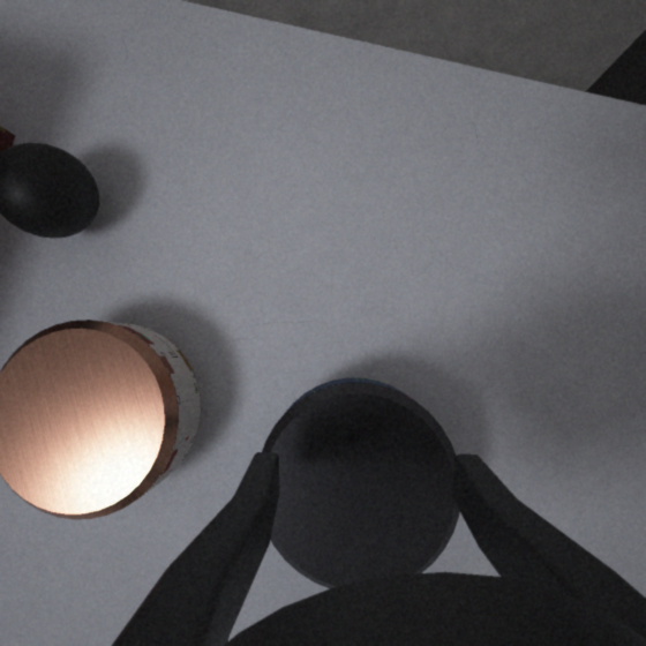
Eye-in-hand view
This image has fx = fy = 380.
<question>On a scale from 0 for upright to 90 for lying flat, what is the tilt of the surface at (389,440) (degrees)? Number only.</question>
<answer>90</answer>
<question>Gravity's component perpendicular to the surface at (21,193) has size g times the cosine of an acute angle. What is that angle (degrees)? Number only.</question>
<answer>26</answer>
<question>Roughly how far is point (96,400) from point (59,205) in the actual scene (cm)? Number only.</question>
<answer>8.8</answer>
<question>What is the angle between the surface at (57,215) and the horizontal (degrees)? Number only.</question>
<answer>65</answer>
